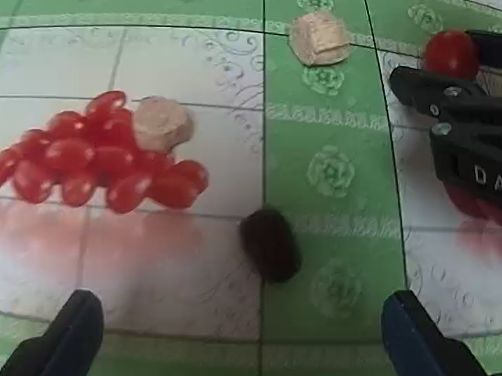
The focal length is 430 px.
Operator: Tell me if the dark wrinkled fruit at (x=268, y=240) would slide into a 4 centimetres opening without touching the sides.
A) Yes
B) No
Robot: A
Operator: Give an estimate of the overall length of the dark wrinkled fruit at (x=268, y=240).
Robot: 2.7 centimetres.
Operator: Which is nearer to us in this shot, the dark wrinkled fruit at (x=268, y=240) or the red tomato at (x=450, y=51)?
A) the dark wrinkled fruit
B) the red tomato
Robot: A
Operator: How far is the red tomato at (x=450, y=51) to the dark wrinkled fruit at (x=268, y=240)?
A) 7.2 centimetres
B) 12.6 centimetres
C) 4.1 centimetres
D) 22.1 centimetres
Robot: B
